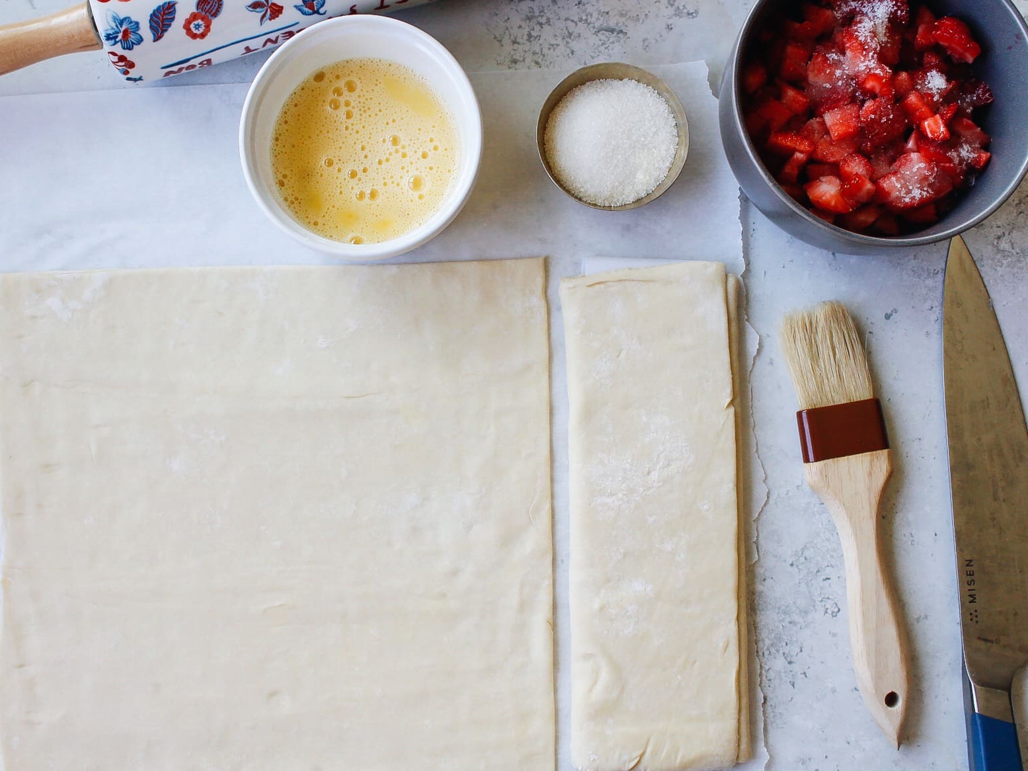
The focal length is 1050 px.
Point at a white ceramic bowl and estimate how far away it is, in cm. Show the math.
Position in the image: (343, 48)
Edges: (241, 137), (475, 99)
Size in the image = √((475 - 241)² + (137 - 99)²) = 237 px
Actual size ≈ 10.2 cm
Depth = focal length · actual size / size in the image = 1050 · 10.2 / 237 = 45.2 cm
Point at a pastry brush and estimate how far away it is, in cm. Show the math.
Position in the image: (852, 491)
Edges: (818, 309), (898, 742)
Size in the image = √((898 - 818)² + (742 - 309)²) = 440 px
Actual size ≈ 20.0 cm
Depth = focal length · actual size / size in the image = 1050 · 20.0 / 440 = 47.7 cm
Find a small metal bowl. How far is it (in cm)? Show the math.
Position in the image: (617, 75)
Edges: (551, 90), (685, 159)
Size in the image = √((685 - 551)² + (159 - 90)²) = 151 px
Actual size ≈ 6.8 cm
Depth = focal length · actual size / size in the image = 1050 · 6.8 / 151 = 47.3 cm
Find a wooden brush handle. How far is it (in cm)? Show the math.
Position in the image: (867, 582)
Edges: (847, 458), (895, 745)
Size in the image = √((895 - 847)² + (745 - 458)²) = 291 px
Actual size ≈ 13.1 cm
Depth = focal length · actual size / size in the image = 1050 · 13.1 / 291 = 47.3 cm
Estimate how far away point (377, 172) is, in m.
0.465
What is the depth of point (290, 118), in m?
0.466
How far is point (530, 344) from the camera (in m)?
0.489
